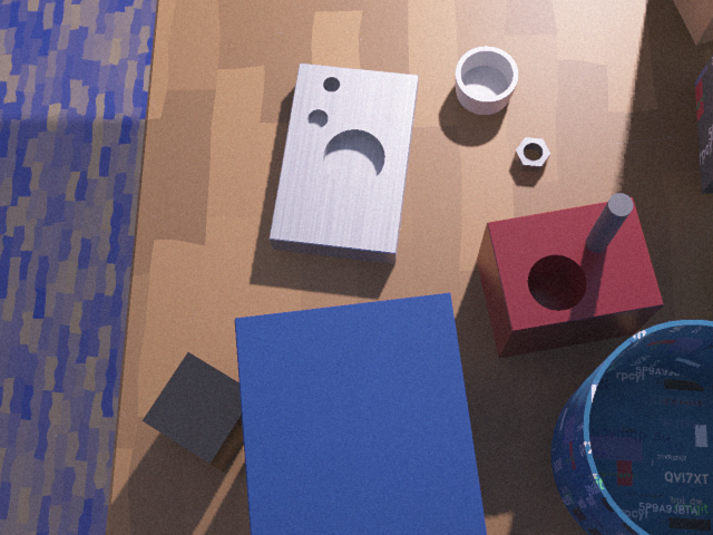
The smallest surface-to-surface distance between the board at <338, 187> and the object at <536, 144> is 5.6 cm.
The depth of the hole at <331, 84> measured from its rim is 1.0 cm.
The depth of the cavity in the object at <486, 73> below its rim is 1.5 cm.
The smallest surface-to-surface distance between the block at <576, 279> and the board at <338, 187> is 4.2 cm.
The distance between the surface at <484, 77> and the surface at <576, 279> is 13.9 cm.
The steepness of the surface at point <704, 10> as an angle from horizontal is 90 degrees.
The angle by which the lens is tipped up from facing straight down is 18 degrees.
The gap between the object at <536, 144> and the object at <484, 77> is 2.2 cm.
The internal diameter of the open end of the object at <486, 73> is 2.9 cm.
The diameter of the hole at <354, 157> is 3.3 cm.
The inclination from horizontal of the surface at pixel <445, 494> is 0 degrees.
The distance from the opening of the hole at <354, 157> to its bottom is 0.8 cm.
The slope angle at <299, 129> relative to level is 0 degrees.
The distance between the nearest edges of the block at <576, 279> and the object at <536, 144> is 4.3 cm.
